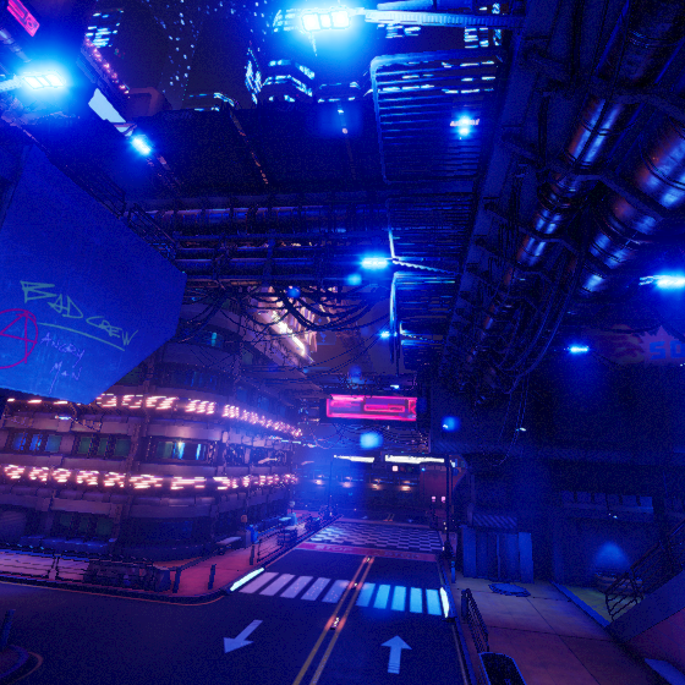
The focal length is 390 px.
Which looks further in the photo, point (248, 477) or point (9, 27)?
point (9, 27)

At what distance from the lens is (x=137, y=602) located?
56.4 ft

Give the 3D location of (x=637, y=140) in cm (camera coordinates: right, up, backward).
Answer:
(487, 333, -626)

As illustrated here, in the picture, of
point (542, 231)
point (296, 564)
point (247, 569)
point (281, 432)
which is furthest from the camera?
point (281, 432)

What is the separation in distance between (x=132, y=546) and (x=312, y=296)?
18.1m

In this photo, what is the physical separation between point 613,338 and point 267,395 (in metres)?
28.5

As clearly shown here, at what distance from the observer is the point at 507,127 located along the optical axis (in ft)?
22.8

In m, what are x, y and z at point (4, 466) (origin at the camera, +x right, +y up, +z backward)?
(-20.91, -7.73, -25.24)

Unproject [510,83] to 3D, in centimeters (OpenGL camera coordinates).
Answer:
(272, 416, -624)

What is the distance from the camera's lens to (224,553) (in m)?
25.3

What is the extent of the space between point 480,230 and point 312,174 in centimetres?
1103

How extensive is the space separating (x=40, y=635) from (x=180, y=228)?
1736 centimetres

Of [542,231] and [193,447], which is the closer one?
[542,231]

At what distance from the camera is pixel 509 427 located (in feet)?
81.7

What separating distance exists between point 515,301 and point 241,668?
14.2m

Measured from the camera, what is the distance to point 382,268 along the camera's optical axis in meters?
17.7

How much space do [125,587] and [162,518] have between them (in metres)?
5.39

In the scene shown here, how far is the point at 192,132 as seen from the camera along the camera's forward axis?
1696 centimetres

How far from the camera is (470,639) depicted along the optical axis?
1448 cm

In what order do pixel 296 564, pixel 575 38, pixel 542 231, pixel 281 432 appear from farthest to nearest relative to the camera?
pixel 281 432, pixel 296 564, pixel 542 231, pixel 575 38

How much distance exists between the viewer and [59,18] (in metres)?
44.1

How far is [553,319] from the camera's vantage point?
425 inches

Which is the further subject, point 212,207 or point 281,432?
point 281,432
